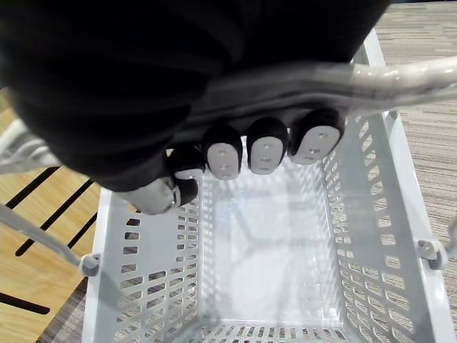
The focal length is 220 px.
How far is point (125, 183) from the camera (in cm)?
7.6
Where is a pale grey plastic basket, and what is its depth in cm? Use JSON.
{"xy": [300, 253], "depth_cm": 33.3}
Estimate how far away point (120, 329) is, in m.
0.188
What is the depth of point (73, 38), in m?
0.040
